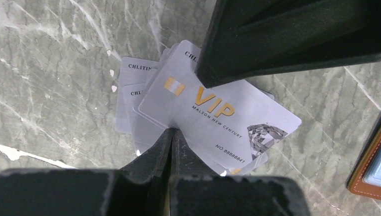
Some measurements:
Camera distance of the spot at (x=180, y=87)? Around 14 cm.
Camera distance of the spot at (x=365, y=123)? Around 17 cm.
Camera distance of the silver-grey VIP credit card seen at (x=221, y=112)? Around 15 cm.
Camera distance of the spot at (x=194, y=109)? Around 15 cm.
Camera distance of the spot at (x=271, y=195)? Around 3 cm.
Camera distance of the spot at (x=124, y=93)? Around 15 cm.
